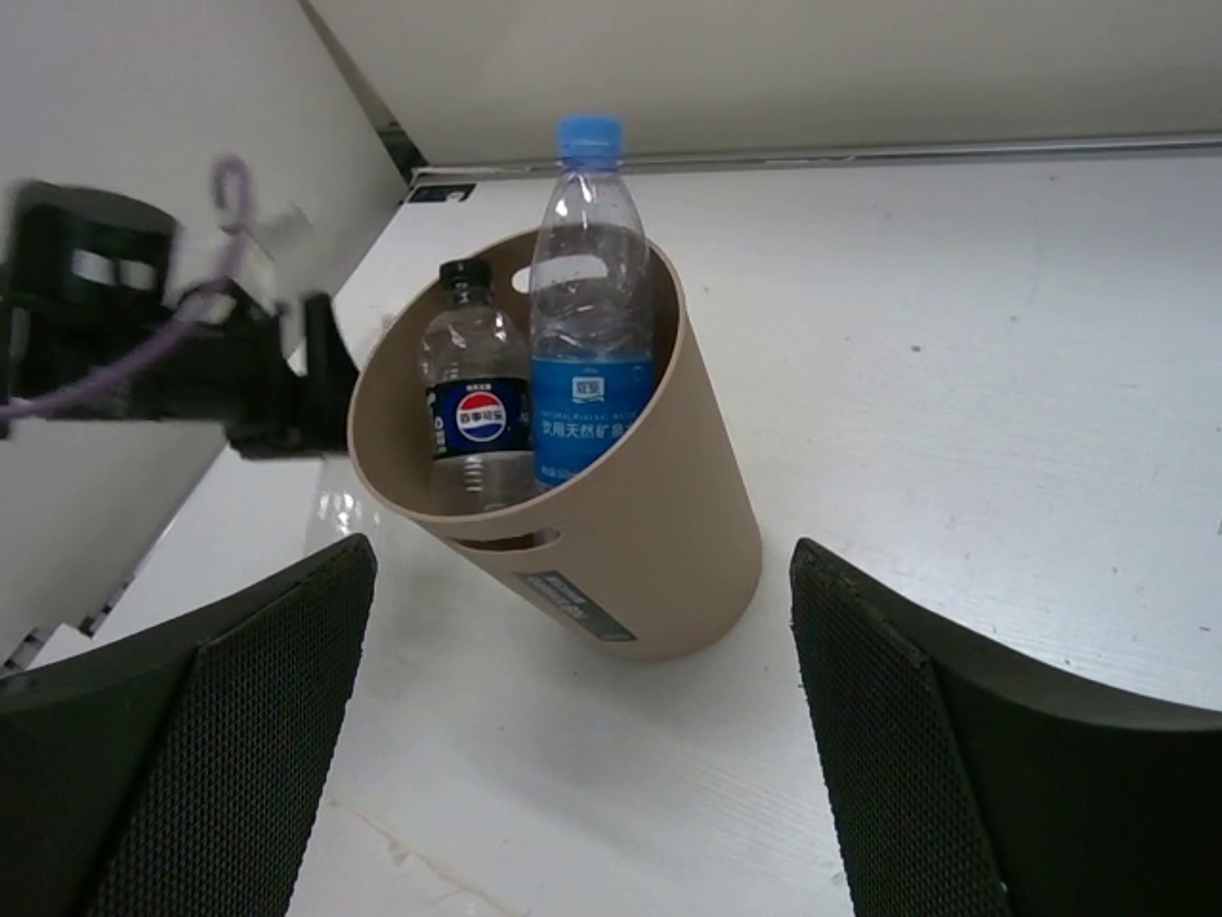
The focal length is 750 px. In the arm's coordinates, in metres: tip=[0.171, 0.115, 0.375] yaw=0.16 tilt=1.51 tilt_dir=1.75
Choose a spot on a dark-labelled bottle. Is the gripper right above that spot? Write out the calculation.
Dark-labelled bottle: pixel (474, 402)
Going straight down, the gripper lands at: (837, 842)
Offset right in the picture ≈ -0.129 m
Offset up in the picture ≈ 0.189 m
Picture right, in the arm's axes = (cos(yaw), sin(yaw)) = (cos(0.16), sin(0.16)) = (0.987, 0.159)
Picture up, in the arm's axes = (-sin(yaw), cos(yaw)) = (-0.159, 0.987)
Move = offset right × picture right + offset up × picture up = -0.129 × (0.987, 0.159) + 0.189 × (-0.159, 0.987) = (-0.157, 0.166) m
New position = tip + move = (0.171, 0.115) + (-0.157, 0.166) = (0.014, 0.281) m
Length of the move = √((-0.157)² + 0.166²) = 0.228 m
Lined up (within 0.02 m)? 0.228 ≥ 0.02, so no
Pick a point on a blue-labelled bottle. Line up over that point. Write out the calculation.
Blue-labelled bottle: pixel (589, 365)
Going straight down, the gripper lands at: (837, 842)
Offset right in the picture ≈ -0.057 m
Offset up in the picture ≈ 0.181 m
Picture right, in the arm's axes = (cos(yaw), sin(yaw)) = (cos(0.16), sin(0.16)) = (0.987, 0.159)
Picture up, in the arm's axes = (-sin(yaw), cos(yaw)) = (-0.159, 0.987)
Move = offset right × picture right + offset up × picture up = -0.057 × (0.987, 0.159) + 0.181 × (-0.159, 0.987) = (-0.085, 0.170) m
New position = tip + move = (0.171, 0.115) + (-0.085, 0.170) = (0.086, 0.285) m
Length of the move = √((-0.085)² + 0.170²) = 0.190 m
Lined up before the move (within 0.02 m)? 0.190 ≥ 0.02, so no
